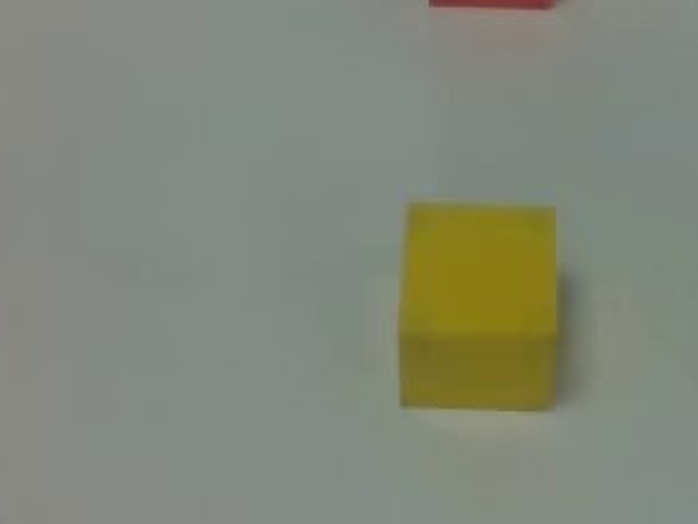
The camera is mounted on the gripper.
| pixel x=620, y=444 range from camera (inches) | 15.3 |
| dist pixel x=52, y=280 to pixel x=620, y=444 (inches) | 6.5 |
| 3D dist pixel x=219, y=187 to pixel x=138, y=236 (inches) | 1.1 |
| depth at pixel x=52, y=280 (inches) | 16.9 |
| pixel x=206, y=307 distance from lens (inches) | 16.6 |
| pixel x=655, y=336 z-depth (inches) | 16.1 |
